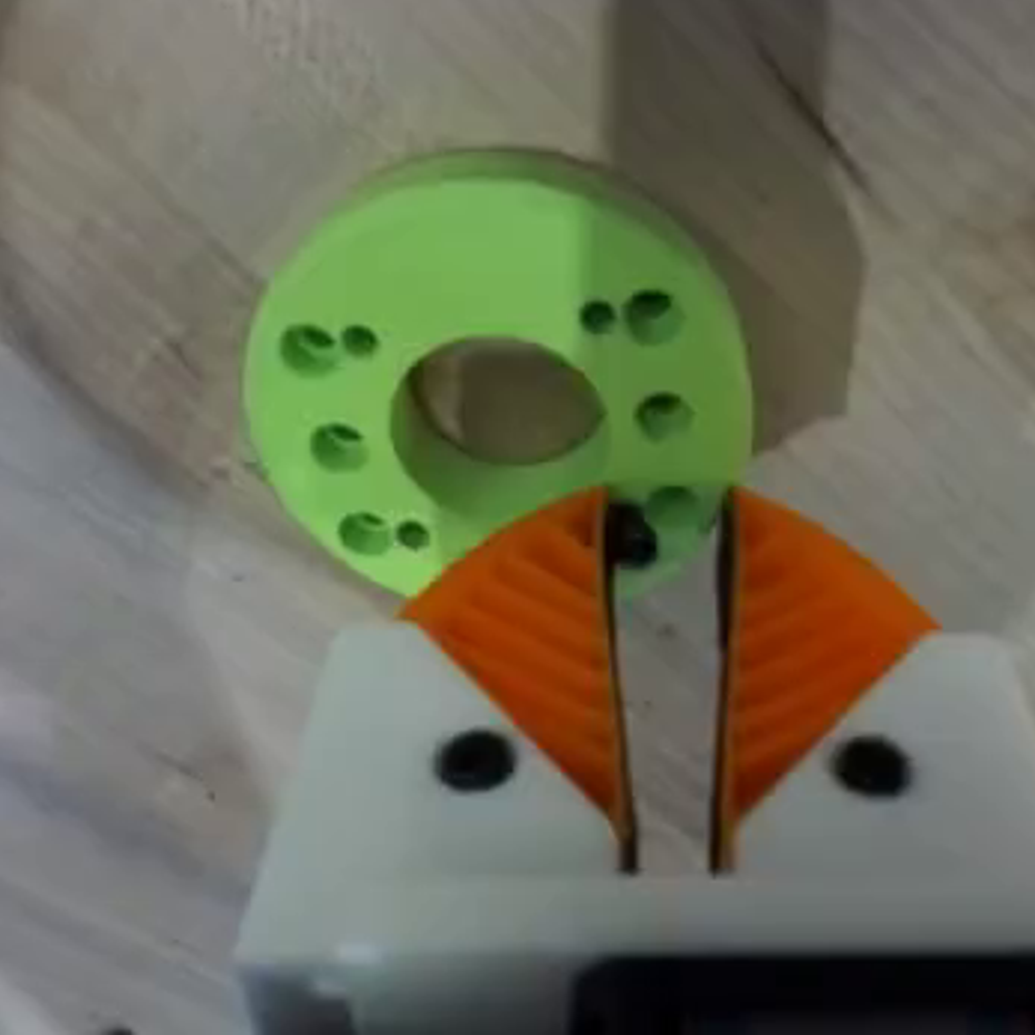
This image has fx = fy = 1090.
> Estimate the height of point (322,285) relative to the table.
2.0 cm
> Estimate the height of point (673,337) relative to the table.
2.0 cm
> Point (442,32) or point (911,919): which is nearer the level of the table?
point (442,32)
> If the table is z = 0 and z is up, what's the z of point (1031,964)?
13.4 cm
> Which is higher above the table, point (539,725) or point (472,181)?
point (539,725)
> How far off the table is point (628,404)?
2.1 cm
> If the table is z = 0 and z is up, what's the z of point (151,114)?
0.0 cm
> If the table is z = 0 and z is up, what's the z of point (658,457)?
2.8 cm
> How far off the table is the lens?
18.3 cm
